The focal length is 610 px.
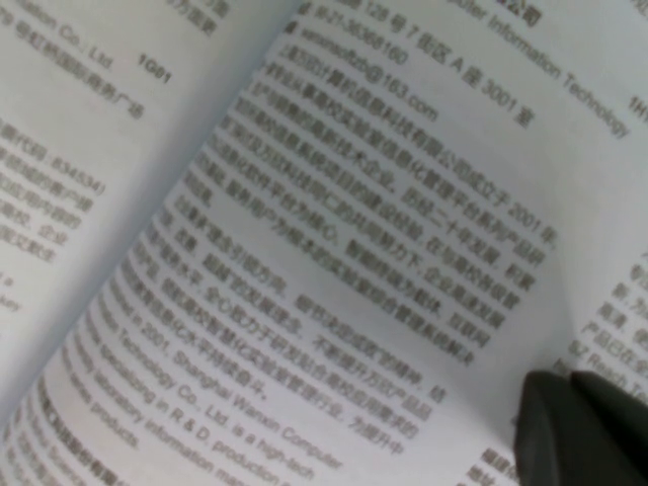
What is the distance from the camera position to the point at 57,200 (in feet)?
0.455

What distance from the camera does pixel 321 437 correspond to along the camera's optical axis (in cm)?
12.6

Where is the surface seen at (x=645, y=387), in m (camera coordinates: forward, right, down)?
(0.126, 0.067, 0.026)

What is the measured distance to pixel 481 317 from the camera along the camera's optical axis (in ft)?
0.407

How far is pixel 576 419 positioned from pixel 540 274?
0.040m

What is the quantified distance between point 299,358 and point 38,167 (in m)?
0.073

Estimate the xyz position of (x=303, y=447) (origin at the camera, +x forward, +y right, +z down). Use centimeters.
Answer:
(12.7, -0.3, 3.9)

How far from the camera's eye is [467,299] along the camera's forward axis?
12.4cm

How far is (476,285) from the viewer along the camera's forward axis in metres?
0.125

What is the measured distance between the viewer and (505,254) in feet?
0.410

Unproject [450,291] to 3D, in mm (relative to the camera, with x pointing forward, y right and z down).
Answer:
(125, 27, 7)

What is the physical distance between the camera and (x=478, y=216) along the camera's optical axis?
0.126 metres

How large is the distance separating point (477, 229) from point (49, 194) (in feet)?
0.311

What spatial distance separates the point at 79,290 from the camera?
0.145 meters

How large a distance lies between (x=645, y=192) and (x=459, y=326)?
4.7 cm

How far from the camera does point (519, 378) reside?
0.401 ft

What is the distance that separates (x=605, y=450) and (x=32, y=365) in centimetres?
12.4
